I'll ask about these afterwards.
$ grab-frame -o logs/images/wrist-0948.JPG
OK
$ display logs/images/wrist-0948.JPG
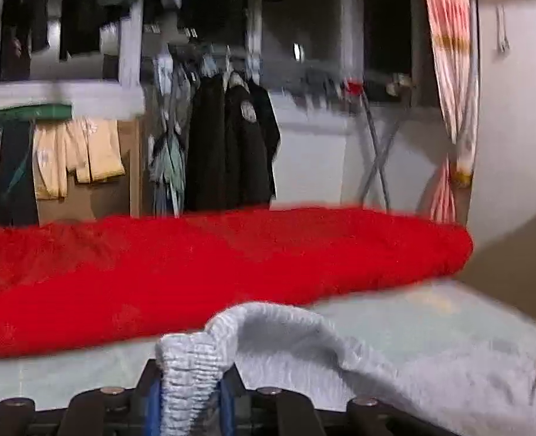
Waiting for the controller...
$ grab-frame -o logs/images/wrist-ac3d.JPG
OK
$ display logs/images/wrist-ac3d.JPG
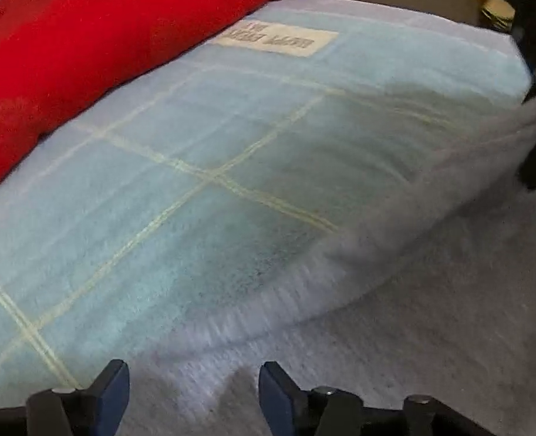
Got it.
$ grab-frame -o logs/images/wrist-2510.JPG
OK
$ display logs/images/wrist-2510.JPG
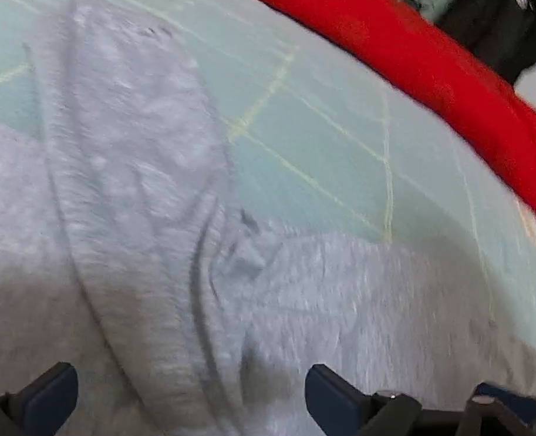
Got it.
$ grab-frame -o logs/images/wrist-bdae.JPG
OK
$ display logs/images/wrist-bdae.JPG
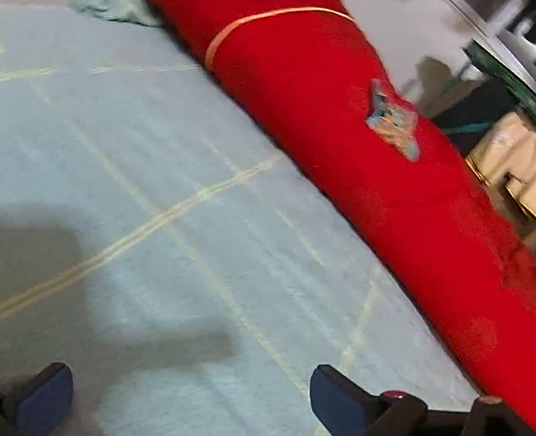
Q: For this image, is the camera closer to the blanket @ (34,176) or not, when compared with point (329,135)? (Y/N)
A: Y.
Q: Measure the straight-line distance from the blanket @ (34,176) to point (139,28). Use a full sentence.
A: The direct distance between the blanket @ (34,176) and point (139,28) works out to 32.8 centimetres.
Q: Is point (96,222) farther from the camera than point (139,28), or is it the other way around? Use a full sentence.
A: In this photo, of point (96,222) and point (139,28), the more distant one is point (139,28).
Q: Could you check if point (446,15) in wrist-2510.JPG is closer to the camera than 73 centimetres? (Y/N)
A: N.
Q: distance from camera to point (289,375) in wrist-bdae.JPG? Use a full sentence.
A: The depth of point (289,375) in wrist-bdae.JPG is 23.8 centimetres.
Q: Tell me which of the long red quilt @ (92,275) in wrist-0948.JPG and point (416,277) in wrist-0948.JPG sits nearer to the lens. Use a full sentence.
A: Looking at the long red quilt @ (92,275) in wrist-0948.JPG and point (416,277) in wrist-0948.JPG, the camera sits closer to the long red quilt @ (92,275) in wrist-0948.JPG.
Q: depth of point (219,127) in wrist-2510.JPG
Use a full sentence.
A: In camera coordinates, point (219,127) in wrist-2510.JPG has a depth of 33.3 centimetres.
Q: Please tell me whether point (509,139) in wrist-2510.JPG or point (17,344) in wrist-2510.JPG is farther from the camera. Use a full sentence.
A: In terms of distance to the camera, between point (509,139) in wrist-2510.JPG and point (17,344) in wrist-2510.JPG the larger belongs to point (509,139) in wrist-2510.JPG.
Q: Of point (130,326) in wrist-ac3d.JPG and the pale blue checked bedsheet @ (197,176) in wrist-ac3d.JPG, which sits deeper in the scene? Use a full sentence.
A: Of point (130,326) in wrist-ac3d.JPG and the pale blue checked bedsheet @ (197,176) in wrist-ac3d.JPG, the camera is farther from the pale blue checked bedsheet @ (197,176) in wrist-ac3d.JPG.
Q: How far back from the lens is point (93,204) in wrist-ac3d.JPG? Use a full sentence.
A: The picture puts point (93,204) in wrist-ac3d.JPG at a depth of 29.8 centimetres.
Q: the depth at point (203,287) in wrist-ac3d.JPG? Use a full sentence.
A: The camera is separated from point (203,287) in wrist-ac3d.JPG by 23.3 centimetres.
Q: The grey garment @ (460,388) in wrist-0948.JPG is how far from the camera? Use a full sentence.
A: The distance between the lens and the grey garment @ (460,388) in wrist-0948.JPG is 55.0 centimetres.
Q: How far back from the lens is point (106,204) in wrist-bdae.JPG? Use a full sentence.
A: The depth of point (106,204) in wrist-bdae.JPG is 23.0 centimetres.
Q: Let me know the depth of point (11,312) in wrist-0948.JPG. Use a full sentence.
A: The distance between the lens and point (11,312) in wrist-0948.JPG is 55.0 centimetres.
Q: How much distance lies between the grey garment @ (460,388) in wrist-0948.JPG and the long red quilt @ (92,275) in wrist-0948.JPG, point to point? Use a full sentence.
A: The distance of the grey garment @ (460,388) in wrist-0948.JPG from the long red quilt @ (92,275) in wrist-0948.JPG is about 60.0 centimetres.
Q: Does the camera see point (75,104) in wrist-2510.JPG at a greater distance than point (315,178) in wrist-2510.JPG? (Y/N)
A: N.
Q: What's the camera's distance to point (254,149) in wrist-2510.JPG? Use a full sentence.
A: Measured from the camera, point (254,149) in wrist-2510.JPG is 34.1 centimetres away.
